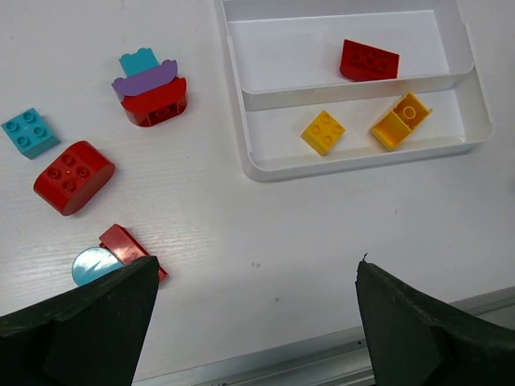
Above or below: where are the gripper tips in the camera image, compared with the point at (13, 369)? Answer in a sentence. In the camera image, the gripper tips are above the point at (13, 369).
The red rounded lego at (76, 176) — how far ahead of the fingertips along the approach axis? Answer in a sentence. The forward offset of the red rounded lego at (76, 176) from the gripper's fingertips along the gripper's pointing direction is 14.4 centimetres.
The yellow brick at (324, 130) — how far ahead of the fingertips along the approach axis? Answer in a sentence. The forward offset of the yellow brick at (324, 130) from the gripper's fingertips along the gripper's pointing direction is 23.0 centimetres.
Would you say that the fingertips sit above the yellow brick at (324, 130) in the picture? Nope.
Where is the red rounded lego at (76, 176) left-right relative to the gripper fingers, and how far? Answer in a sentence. To be in line with the red rounded lego at (76, 176), the fingertips should slide 15.8 centimetres to the left.
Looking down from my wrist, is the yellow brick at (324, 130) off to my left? Nope.
